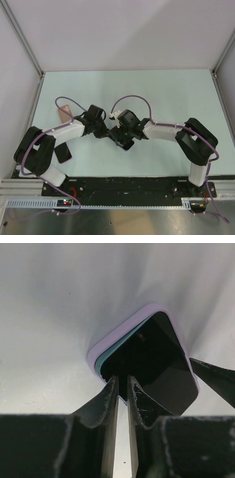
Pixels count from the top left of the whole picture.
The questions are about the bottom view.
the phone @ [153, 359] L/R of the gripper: Right
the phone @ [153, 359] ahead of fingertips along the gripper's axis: 2.6 cm
